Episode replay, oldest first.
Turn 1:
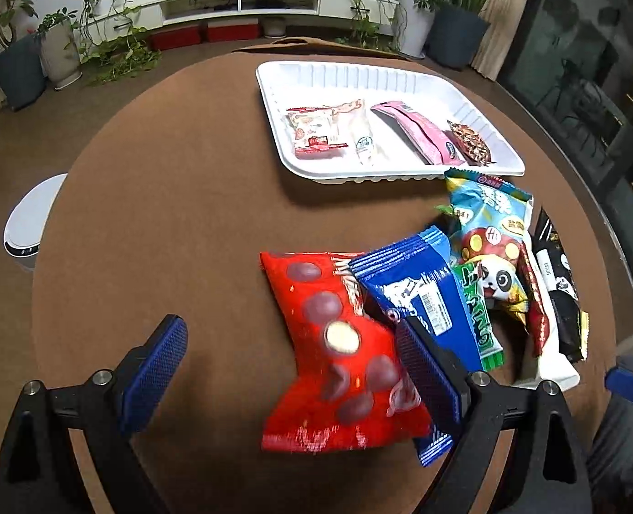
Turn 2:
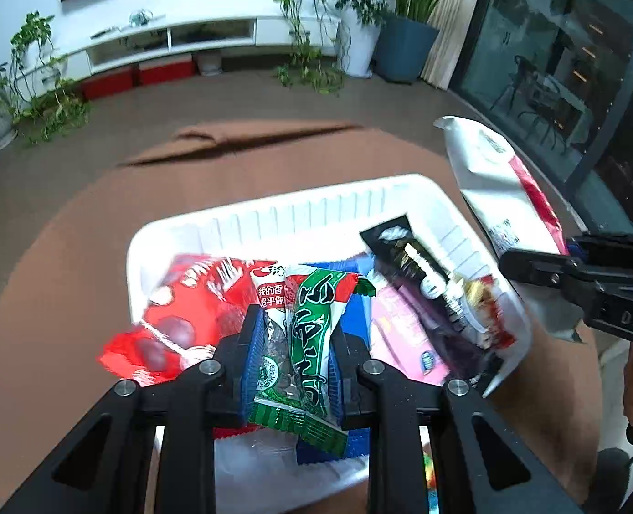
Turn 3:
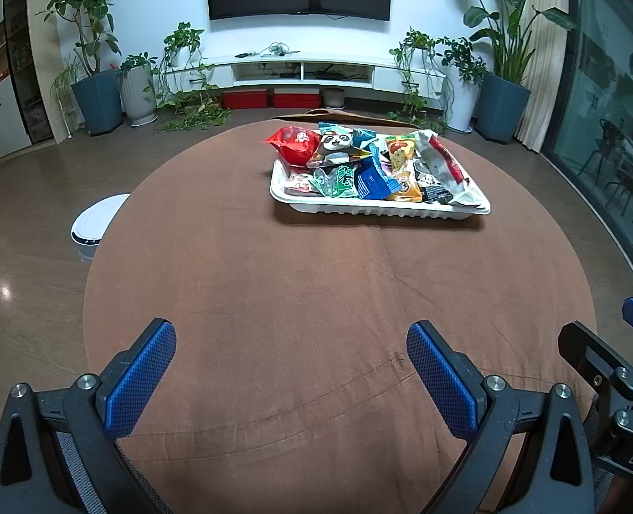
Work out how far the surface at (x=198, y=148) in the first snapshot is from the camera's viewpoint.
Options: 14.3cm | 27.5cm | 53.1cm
27.5cm

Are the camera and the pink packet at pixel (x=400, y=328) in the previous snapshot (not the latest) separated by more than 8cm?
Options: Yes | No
Yes

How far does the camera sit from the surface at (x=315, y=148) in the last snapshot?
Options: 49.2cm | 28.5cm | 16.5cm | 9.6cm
28.5cm

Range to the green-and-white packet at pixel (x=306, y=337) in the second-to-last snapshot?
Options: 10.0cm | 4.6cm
10.0cm

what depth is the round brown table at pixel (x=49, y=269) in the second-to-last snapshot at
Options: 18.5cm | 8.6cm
18.5cm

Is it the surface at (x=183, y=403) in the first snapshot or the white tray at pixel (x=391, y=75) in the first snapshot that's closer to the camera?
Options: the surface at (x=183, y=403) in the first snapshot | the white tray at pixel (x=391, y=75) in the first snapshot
the surface at (x=183, y=403) in the first snapshot

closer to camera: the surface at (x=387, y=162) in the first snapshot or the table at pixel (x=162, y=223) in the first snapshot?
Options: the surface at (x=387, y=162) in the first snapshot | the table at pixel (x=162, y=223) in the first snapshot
the table at pixel (x=162, y=223) in the first snapshot

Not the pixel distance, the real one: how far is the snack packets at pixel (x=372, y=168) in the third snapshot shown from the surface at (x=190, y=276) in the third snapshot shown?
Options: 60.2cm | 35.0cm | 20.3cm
20.3cm

